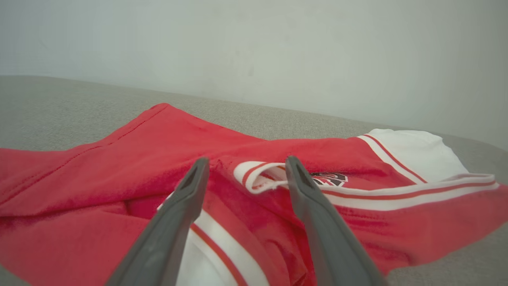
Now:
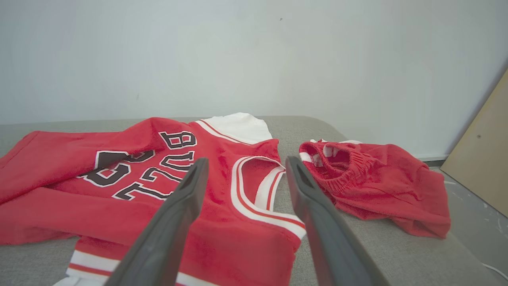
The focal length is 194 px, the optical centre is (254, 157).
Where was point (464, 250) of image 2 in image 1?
out of view
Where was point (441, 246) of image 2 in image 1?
out of view
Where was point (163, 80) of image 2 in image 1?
[293, 54]
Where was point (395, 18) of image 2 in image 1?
out of view
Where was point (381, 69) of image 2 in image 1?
out of view
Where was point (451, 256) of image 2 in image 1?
out of view
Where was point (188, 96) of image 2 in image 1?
[318, 79]
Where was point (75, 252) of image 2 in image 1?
out of view
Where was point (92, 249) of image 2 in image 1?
out of view
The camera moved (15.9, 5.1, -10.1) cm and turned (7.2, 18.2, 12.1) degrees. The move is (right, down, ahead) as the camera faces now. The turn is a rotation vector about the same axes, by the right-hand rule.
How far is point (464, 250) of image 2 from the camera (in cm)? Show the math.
In image 1: out of view, so can't triangulate
Estimated depth ~ 20.9 cm
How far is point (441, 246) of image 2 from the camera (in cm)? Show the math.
In image 1: out of view, so can't triangulate
Estimated depth ~ 20.9 cm
